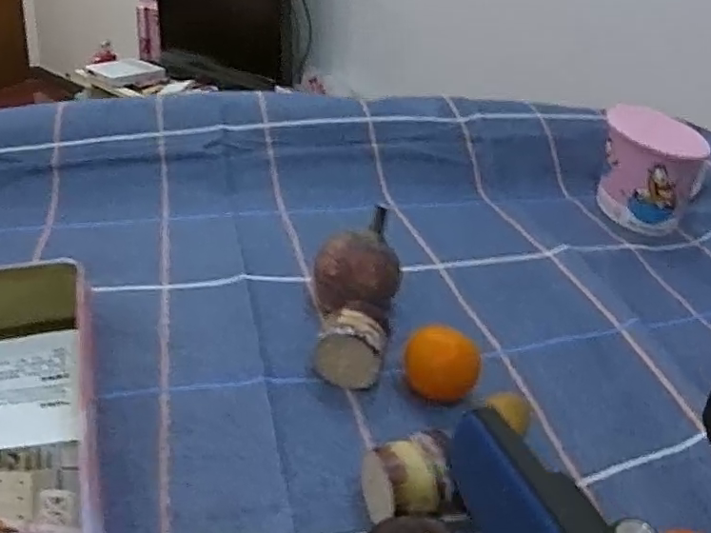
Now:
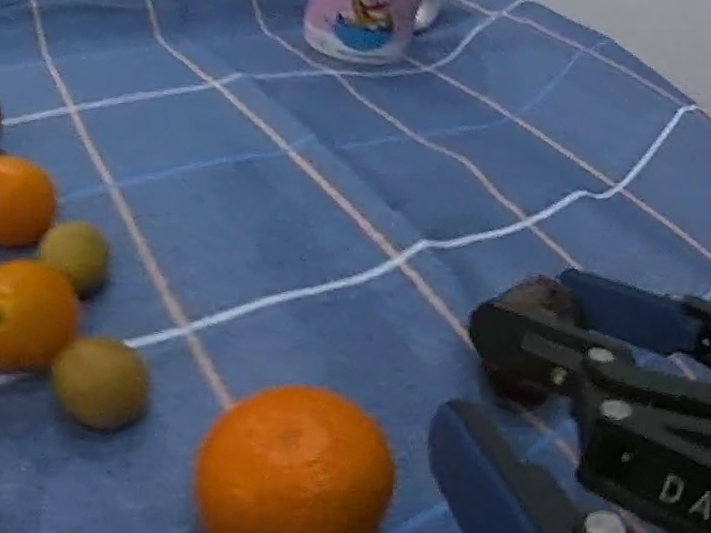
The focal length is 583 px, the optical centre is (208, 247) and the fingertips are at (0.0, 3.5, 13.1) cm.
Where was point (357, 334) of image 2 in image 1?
[684, 491]
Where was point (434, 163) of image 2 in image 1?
out of view
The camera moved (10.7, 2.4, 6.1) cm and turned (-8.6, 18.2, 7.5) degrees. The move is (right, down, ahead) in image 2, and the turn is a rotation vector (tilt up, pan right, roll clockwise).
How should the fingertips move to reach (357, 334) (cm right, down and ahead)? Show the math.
Match in image 1: (684, 491)
Lens distortion: too large to triangulate
Estimated depth ≈ 19.1 cm
Right of the camera ≈ 5.1 cm
Down from the camera ≈ 2.9 cm
From the fingertips = (right, down, depth) - fingertips = (5.1, 2.9, 19.1) - (0.0, 3.5, 13.1) = (5.1, -0.6, 6.0) cm
Between the fingers? no
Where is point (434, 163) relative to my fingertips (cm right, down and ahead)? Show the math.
Match in image 1: out of view, so can't triangulate
Estimated depth ≈ 28.9 cm
Right of the camera ≈ 12.0 cm
Down from the camera ≈ -4.5 cm
From the fingertips = (right, down, depth) - fingertips = (12.0, -4.5, 28.9) - (0.0, 3.5, 13.1) = (12.0, -8.0, 15.8) cm
Between the fingers? no
